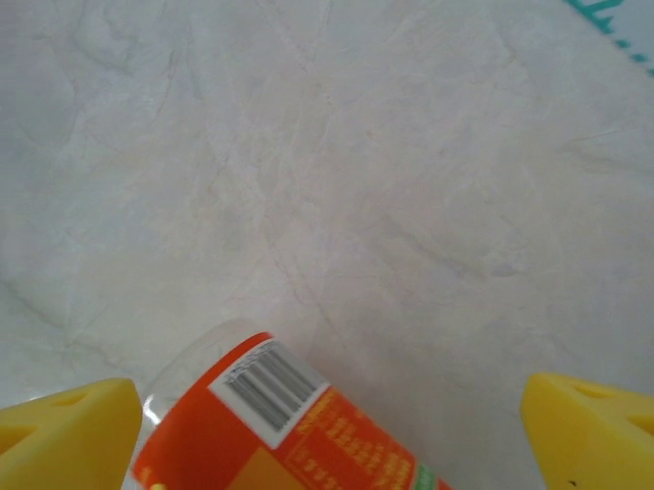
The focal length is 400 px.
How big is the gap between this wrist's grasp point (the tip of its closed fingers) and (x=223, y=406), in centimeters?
3.2

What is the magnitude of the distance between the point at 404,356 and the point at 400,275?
35 millimetres

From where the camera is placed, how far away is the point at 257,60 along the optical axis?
0.765 ft

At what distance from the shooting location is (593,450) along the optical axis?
0.229ft

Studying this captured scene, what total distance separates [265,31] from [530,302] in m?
0.210

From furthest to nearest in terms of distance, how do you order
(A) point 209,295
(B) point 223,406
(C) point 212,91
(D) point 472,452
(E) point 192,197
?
(C) point 212,91 > (E) point 192,197 > (A) point 209,295 > (D) point 472,452 > (B) point 223,406

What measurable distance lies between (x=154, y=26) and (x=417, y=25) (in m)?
0.166

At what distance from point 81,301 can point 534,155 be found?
0.743ft

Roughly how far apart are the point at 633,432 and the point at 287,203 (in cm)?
15.6

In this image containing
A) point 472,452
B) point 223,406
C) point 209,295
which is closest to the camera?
point 223,406

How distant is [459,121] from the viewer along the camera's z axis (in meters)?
0.200

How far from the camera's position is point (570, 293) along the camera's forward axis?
0.534ft

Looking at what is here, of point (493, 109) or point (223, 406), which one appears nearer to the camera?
point (223, 406)

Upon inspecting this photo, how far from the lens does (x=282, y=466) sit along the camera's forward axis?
3.91 inches

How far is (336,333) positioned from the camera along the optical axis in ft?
0.556

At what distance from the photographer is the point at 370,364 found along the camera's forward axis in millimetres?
163

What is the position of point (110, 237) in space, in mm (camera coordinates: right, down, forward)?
(-107, -5, 202)

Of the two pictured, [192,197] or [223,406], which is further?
[192,197]

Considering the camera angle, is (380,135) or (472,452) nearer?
(472,452)

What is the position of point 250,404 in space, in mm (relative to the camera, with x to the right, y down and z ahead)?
(-19, 43, 107)

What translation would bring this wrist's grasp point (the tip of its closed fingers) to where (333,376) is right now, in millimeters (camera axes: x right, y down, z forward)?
(3, 18, 70)

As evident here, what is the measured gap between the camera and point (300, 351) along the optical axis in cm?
16.8

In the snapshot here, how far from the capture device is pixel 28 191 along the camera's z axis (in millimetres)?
220

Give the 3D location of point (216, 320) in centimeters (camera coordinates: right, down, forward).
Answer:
(-4.7, 3.3, 17.9)

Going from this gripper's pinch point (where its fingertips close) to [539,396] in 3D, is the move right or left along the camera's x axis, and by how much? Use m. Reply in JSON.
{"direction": "right", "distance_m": 0.045}

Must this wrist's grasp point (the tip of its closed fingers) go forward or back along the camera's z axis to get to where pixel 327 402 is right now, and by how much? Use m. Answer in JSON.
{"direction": "forward", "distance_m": 0.023}

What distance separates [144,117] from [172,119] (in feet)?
0.058
